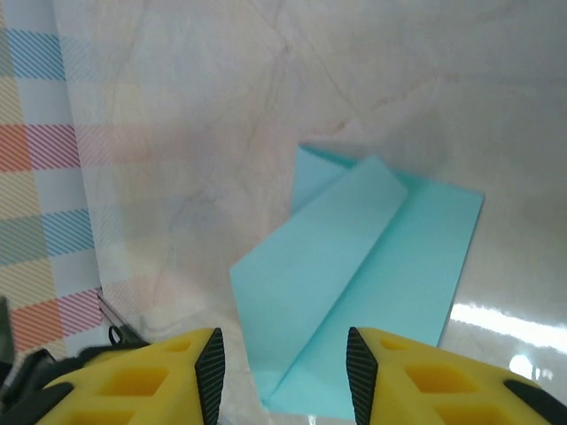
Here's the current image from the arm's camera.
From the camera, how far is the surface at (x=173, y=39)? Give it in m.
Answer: 0.277 m
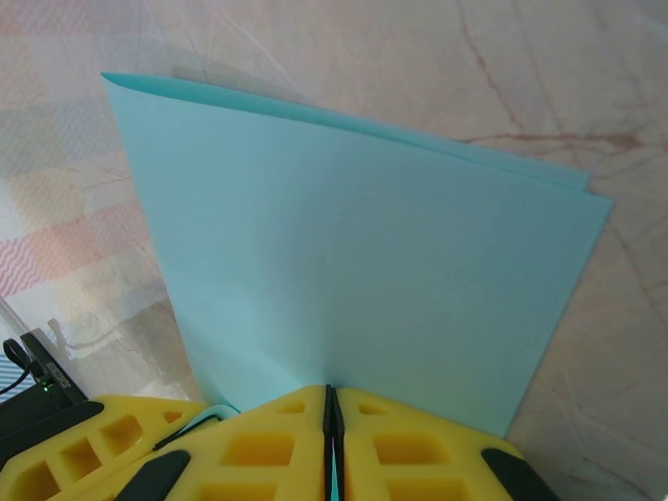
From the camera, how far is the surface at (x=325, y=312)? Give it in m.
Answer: 0.082 m
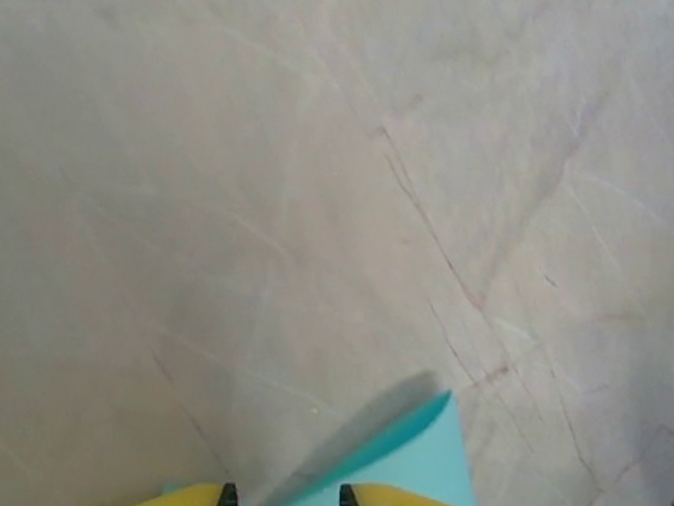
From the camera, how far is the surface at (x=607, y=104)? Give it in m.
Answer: 0.162 m
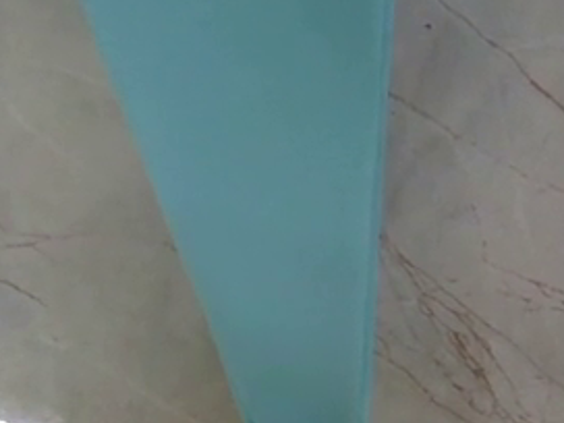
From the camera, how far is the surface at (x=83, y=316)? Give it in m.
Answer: 0.095 m
